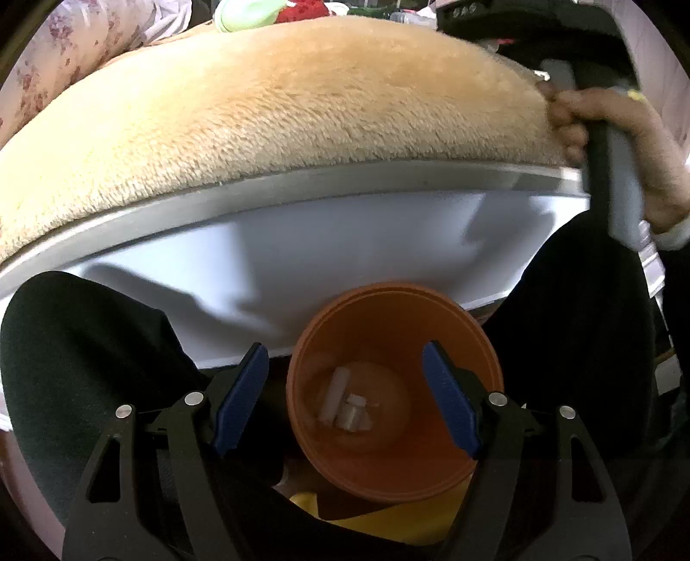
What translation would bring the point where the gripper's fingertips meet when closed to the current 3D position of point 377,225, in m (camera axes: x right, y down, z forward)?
(0.024, -0.078, 0.073)

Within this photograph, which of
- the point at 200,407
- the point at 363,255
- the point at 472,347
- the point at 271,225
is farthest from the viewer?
the point at 472,347

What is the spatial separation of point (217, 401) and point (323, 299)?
0.233 meters

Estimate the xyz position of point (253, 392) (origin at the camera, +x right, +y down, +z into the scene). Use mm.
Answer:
(-35, 42, 88)

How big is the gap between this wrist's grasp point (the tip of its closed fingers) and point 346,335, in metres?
0.232

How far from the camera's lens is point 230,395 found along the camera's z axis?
7.2cm

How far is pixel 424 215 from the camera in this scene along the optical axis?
0.206m

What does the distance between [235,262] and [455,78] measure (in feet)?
0.637

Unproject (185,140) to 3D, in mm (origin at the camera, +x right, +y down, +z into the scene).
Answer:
(-62, -54, 77)

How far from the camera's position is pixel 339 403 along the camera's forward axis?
1.386ft

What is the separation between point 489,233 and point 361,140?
8.46 inches

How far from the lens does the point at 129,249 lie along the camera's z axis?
0.141 metres

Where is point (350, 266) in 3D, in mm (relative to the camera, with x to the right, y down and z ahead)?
(3, -13, 250)

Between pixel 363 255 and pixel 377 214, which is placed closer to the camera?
pixel 377 214

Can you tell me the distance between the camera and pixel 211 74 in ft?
0.234

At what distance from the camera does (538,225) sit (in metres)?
0.272

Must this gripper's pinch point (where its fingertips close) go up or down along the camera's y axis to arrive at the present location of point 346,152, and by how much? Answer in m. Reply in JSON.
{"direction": "up", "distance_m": 0.090}

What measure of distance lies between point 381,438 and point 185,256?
1.382ft

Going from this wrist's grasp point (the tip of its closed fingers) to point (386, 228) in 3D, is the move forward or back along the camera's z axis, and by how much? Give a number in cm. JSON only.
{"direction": "forward", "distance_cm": 8.1}

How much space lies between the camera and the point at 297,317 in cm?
32.3

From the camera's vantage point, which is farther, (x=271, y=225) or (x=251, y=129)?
(x=271, y=225)

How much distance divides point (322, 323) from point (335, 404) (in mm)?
224

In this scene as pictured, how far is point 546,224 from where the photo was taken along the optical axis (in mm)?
275

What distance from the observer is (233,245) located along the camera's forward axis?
179mm

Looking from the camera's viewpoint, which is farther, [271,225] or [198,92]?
[271,225]

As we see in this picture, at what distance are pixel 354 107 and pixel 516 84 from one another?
0.353 ft

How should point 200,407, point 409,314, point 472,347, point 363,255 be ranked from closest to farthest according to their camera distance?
point 200,407
point 363,255
point 472,347
point 409,314
